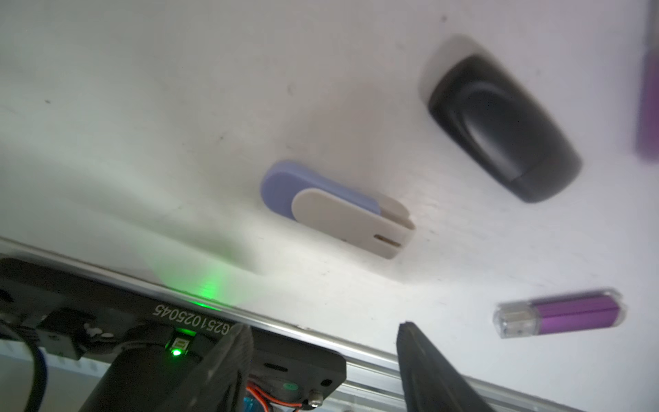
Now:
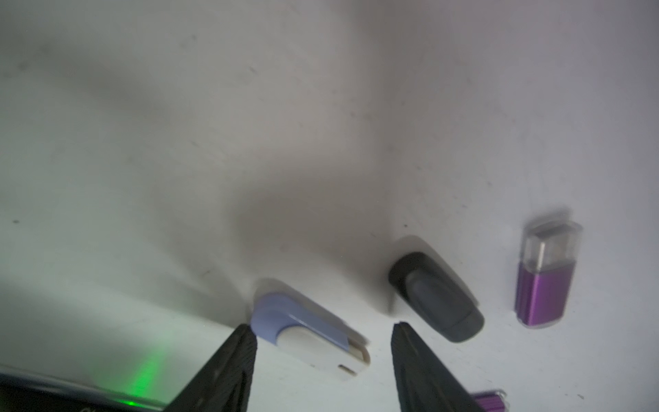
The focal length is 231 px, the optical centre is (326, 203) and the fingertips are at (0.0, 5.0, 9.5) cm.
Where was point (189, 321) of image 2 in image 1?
[218, 205]
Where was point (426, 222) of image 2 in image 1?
[475, 9]
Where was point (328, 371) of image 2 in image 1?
[365, 246]
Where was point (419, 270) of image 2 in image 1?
[471, 86]
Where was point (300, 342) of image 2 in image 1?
[320, 210]
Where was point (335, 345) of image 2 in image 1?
[364, 209]
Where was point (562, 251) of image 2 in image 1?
out of view
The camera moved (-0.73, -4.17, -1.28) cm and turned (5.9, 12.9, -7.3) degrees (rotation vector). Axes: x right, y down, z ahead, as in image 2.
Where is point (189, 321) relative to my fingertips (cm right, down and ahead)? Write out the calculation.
In image 1: (218, 205)
Lens distortion: small
With the camera's turn undone = (218, 205) rotated by (-5.9, -12.9, 7.3) degrees = (145, 211)
Shift in y = 211 - 321 = -110 px
Pixels from centre = 211 - 203 = 8 px
Depth = (focal length · move down - pixels from centre · move ahead) / shift = (231 · (-4.17) - 8 · (-1.28)) / (-110) = (-963.27 - (-10.24)) / (-110) = -953.03 / (-110) = 8.7 cm
Right of the camera ≈ -5.1 cm
Down from the camera ≈ 4.1 cm
Offset = (right, down, depth) - fingertips = (-5.1, 4.1, 8.7) - (0.0, 5.0, 9.5) = (-5.1, -0.9, -0.8) cm
Between the fingers? no
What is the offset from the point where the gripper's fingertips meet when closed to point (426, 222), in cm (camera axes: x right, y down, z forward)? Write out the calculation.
In image 1: (475, 9)
Lens distortion: small
With the camera's turn undone = (475, 9) rotated by (-5.9, -12.9, 7.3) degrees = (420, 78)
Shift in y = 78 - 222 = -144 px
Pixels from centre = 78 - 203 = -125 px
Depth = (focal length · move down - pixels from centre · move ahead) / shift = (231 · (-4.17) - (-125) · (-1.28)) / (-144) = (-963.27 - 160) / (-144) = -1123.27 / (-144) = 7.8 cm
Right of the camera = (x - centre x) · depth / focal length = (426 - 326) · 7.8 / 231 = 3.4 cm
Down from the camera = (y - centre y) · depth / focal length = (222 - 203) · 7.8 / 231 = 0.6 cm
Offset = (right, down, depth) - fingertips = (3.4, 0.6, 7.8) - (0.0, 5.0, 9.5) = (3.4, -4.4, -1.7) cm
Between the fingers? no
